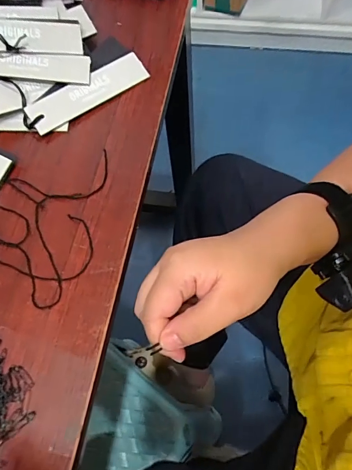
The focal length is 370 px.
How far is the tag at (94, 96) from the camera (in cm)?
36.3
